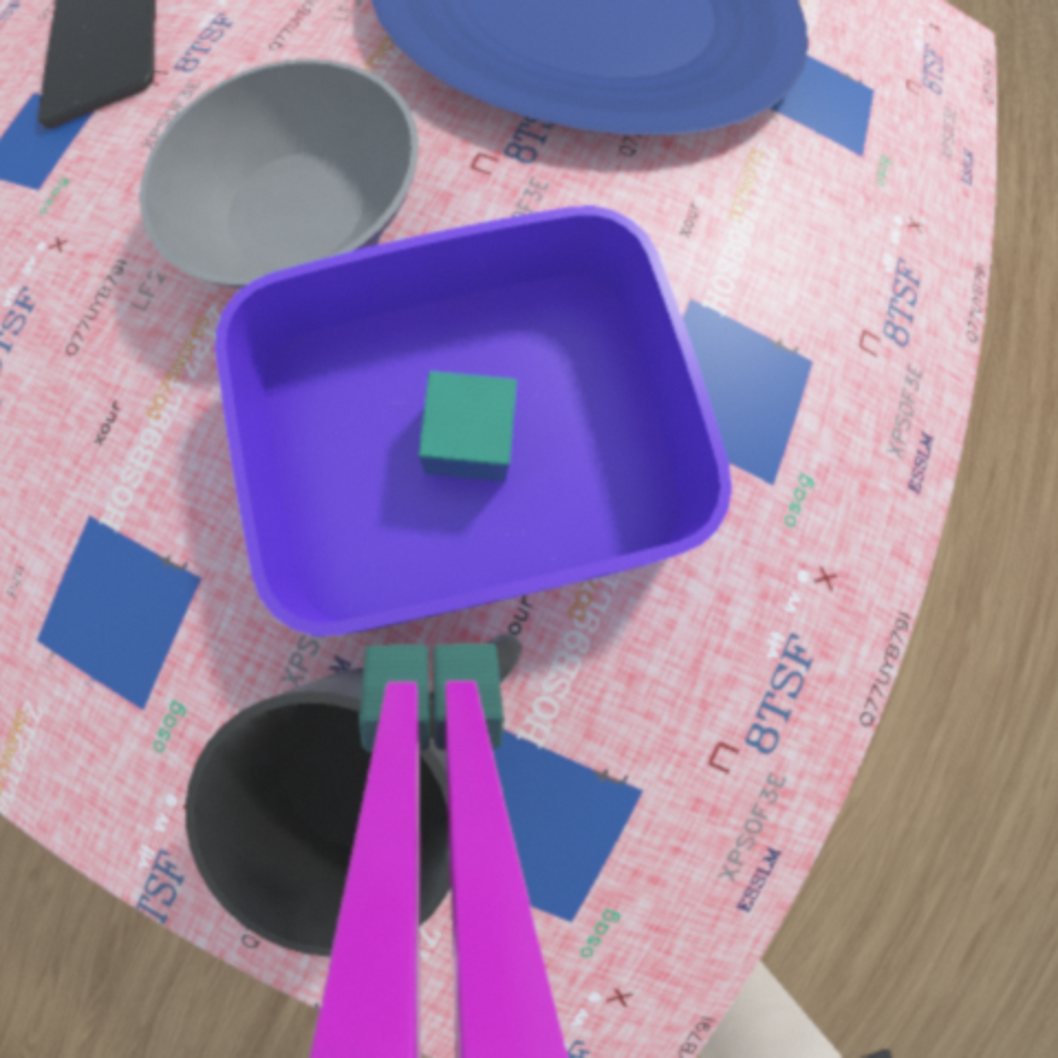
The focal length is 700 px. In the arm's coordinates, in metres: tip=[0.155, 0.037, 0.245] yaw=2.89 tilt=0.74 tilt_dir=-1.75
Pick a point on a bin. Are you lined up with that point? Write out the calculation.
Bin: pixel (360, 404)
Where the gripper would land if lowered vertically: (454, 637)
Offset right in the picture ≈ -0.036 m
Offset up in the picture ≈ 0.093 m
Picture right, in the arm's axes = (cos(yaw), sin(yaw)) = (cos(2.89), sin(2.89)) = (-0.969, 0.249)
Picture up, in the arm's axes = (-sin(yaw), cos(yaw)) = (-0.249, -0.969)
Move = offset right * picture right + offset up * picture up = -0.036 * (-0.969, 0.249) + 0.093 * (-0.249, -0.969) = (0.012, -0.099) m
Goal = tip + move = (0.155, 0.037) + (0.012, -0.099) = (0.167, -0.062) m
Length of the move = sqrt(0.012^2 + (-0.099)^2) = 0.100 m
Lined up (within 0.02 m)? 0.100 >= 0.02, so no
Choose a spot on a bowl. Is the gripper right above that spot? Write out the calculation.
Bowl: pixel (278, 170)
Where the gripper would land if lowered vertically: (454, 637)
Offset right in the picture ≈ -0.077 m
Offset up in the picture ≈ 0.212 m
Picture right, in the arm's axes = (cos(yaw), sin(yaw)) = (cos(2.89), sin(2.89)) = (-0.969, 0.249)
Picture up, in the arm's axes = (-sin(yaw), cos(yaw)) = (-0.249, -0.969)
Move = offset right * picture right + offset up * picture up = -0.077 * (-0.969, 0.249) + 0.212 * (-0.249, -0.969) = (0.022, -0.225) m
Goal = tip + move = (0.155, 0.037) + (0.022, -0.225) = (0.177, -0.188) m
Length of the move = sqrt(0.022^2 + (-0.225)^2) = 0.226 m
Lined up (within 0.02 m)? 0.226 >= 0.02, so no
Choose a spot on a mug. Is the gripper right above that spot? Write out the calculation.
Mug: pixel (305, 810)
Where the gripper would land if lowered vertically: (454, 637)
Offset right in the picture ≈ -0.060 m
Offset up in the picture ≈ -0.068 m
Picture right, in the arm's axes = (cos(yaw), sin(yaw)) = (cos(2.89), sin(2.89)) = (-0.969, 0.249)
Picture up, in the arm's axes = (-sin(yaw), cos(yaw)) = (-0.249, -0.969)
Move = offset right * picture right + offset up * picture up = -0.060 * (-0.969, 0.249) + (-0.068) * (-0.249, -0.969) = (0.075, 0.051) m
Goal = tip + move = (0.155, 0.037) + (0.075, 0.051) = (0.230, 0.088) m
Length of the move = sqrt(0.075^2 + 0.051^2) = 0.091 m
Lined up (within 0.02 m)? 0.091 >= 0.02, so no
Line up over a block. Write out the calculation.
Block: pixel (468, 426)
Where the gripper would land if lowered vertically: (454, 637)
Offset right in the picture ≈ 0.007 m
Offset up in the picture ≈ 0.073 m
Picture right, in the arm's axes = (cos(yaw), sin(yaw)) = (cos(2.89), sin(2.89)) = (-0.969, 0.249)
Picture up, in the arm's axes = (-sin(yaw), cos(yaw)) = (-0.249, -0.969)
Move = offset right * picture right + offset up * picture up = 0.007 * (-0.969, 0.249) + 0.073 * (-0.249, -0.969) = (-0.025, -0.069) m
Goal = tip + move = (0.155, 0.037) + (-0.025, -0.069) = (0.130, -0.032) m
Length of the move = sqrt((-0.025)^2 + (-0.069)^2) = 0.073 m
Lined up to begin with (within 0.02 m)? 0.073 >= 0.02, so no
